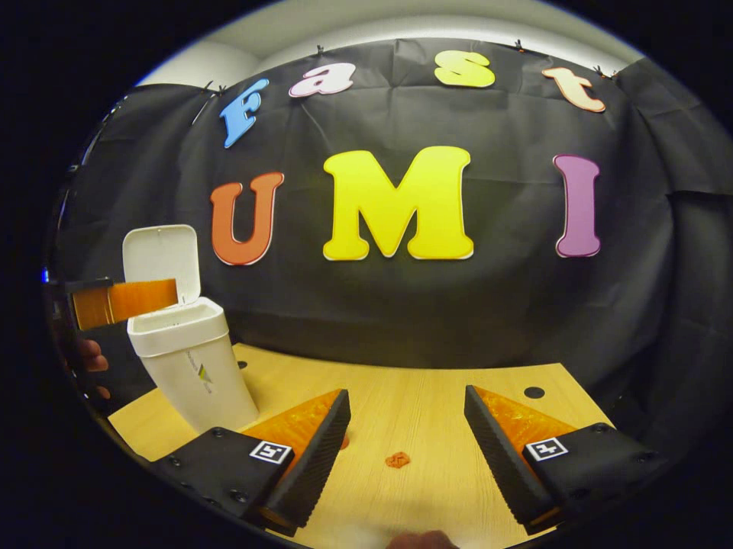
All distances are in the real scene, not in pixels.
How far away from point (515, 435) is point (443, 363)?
0.601 meters

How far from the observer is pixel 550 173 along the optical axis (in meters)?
0.430

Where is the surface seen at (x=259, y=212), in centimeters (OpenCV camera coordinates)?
(-32.4, -20.7, 66.1)

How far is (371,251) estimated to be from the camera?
58.7cm

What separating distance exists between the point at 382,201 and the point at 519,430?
56.2cm

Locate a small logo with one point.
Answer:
[202,375]

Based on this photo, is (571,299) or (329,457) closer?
(329,457)

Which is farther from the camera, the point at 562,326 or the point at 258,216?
the point at 258,216

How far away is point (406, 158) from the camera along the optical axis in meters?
0.534

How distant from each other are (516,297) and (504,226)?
0.200 m

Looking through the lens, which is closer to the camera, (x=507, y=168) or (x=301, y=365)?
(x=507, y=168)

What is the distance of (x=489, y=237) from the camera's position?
50.2cm

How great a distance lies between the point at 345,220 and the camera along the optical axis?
0.593 metres

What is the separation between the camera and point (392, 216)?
558 millimetres

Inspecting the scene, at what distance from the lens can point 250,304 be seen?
71.6 cm

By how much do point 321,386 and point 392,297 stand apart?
0.324 metres

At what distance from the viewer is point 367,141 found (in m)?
0.557

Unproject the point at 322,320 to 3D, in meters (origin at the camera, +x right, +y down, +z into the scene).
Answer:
(-0.123, 0.142, 0.659)
